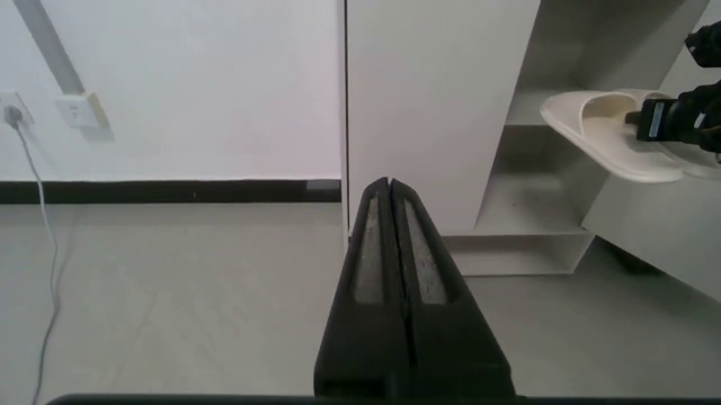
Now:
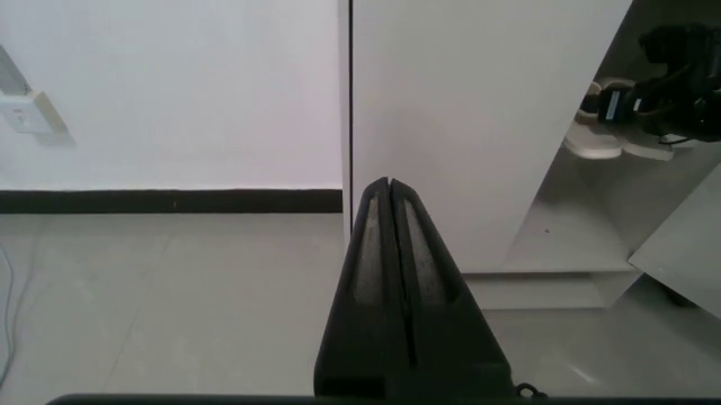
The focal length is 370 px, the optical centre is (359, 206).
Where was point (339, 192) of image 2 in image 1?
[337, 183]
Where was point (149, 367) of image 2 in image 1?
[175, 322]
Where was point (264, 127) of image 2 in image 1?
[275, 123]
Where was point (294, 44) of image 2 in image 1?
[302, 52]
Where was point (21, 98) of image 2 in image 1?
[77, 97]
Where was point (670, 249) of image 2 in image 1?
[608, 208]
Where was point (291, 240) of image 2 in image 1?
[296, 222]
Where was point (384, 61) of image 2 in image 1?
[372, 48]
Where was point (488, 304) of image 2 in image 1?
[467, 269]
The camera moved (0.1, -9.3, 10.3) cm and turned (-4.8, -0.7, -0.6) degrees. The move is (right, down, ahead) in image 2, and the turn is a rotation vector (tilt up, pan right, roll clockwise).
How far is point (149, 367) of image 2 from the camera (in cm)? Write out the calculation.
Same point in image 1: (175, 322)
Lens distortion: small
Corrected for the turn = (175, 322) rotated by (4.8, 0.7, 0.6) degrees = (184, 286)
Disparity in y = 286 − 367 = -81 px
Pixels from centre = 286 − 206 = 80 px
Depth = (focal length × move down − pixels from centre × move ahead) / disparity = (370 × (-9.3) − 80 × 10.3) / (-81) = (-3441 − 824) / (-81) = -4265 / (-81) = 52.7 cm
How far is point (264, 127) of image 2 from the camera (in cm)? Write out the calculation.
Same point in image 1: (275, 123)
Lens distortion: small
Corrected for the turn = (275, 123) rotated by (4.8, 0.7, 0.6) degrees = (279, 89)
Disparity in y = 89 − 127 = -38 px
Pixels from centre = 89 − 206 = -117 px
Depth = (focal length × move down − pixels from centre × move ahead) / disparity = (370 × (-9.3) − (-117) × 10.3) / (-38) = (-3441 − (-1205.1)) / (-38) = -2235.9 / (-38) = 58.8 cm
